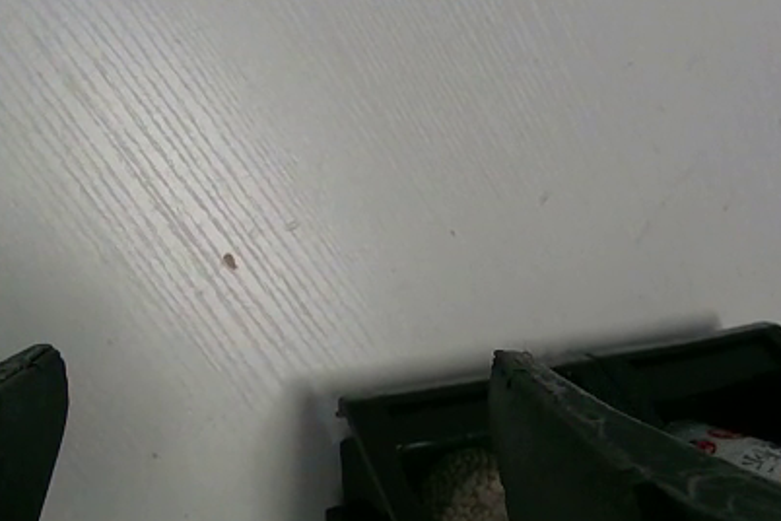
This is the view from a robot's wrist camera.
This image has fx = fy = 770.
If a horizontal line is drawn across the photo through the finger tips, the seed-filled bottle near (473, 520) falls below it.
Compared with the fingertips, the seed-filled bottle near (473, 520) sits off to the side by 7 centimeters right.
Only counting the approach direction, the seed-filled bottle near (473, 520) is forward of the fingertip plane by 3 centimeters.
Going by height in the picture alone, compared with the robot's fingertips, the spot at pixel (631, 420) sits lower.
